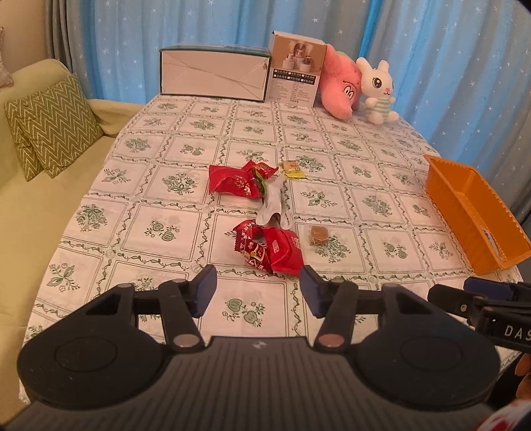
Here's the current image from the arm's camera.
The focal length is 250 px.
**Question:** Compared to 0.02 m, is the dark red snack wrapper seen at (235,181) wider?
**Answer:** yes

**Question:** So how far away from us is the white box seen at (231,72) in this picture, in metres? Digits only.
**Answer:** 0.533

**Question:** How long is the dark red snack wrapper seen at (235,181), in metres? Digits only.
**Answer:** 0.064

